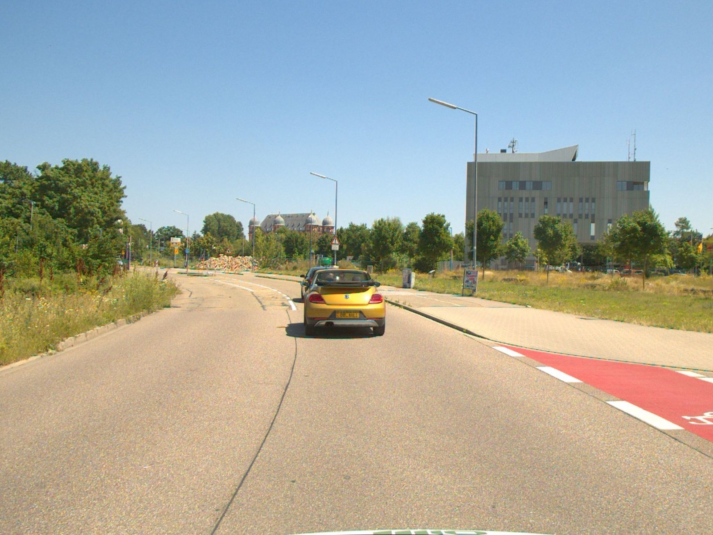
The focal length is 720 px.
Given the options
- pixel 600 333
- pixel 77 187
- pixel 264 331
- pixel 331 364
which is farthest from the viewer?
pixel 77 187

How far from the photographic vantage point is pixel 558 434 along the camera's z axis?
6.73 metres

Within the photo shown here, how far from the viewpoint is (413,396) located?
8758mm

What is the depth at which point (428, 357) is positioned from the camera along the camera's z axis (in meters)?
12.5

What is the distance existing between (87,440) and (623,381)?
22.6ft

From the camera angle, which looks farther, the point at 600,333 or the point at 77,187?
the point at 77,187

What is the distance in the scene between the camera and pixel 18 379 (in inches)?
401

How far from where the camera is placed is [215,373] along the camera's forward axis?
10.7m

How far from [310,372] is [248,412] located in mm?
3048

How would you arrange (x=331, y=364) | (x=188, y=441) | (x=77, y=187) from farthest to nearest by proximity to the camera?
(x=77, y=187), (x=331, y=364), (x=188, y=441)

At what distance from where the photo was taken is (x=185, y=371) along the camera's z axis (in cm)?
1088

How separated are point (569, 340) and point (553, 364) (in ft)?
11.8

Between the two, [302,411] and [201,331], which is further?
[201,331]

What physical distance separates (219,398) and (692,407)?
5.49 m

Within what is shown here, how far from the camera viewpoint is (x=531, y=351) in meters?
13.4

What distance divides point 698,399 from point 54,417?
7253 millimetres

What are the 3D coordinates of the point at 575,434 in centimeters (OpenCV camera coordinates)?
(204, 149, 663)

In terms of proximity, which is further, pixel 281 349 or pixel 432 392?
pixel 281 349

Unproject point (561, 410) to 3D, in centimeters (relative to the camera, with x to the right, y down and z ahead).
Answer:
(225, 150, 784)

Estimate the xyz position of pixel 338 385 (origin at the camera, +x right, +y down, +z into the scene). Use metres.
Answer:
(-0.23, 1.49, 9.55)

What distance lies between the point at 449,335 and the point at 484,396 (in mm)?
7613

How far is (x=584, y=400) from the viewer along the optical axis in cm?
841

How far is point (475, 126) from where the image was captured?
33.8 meters
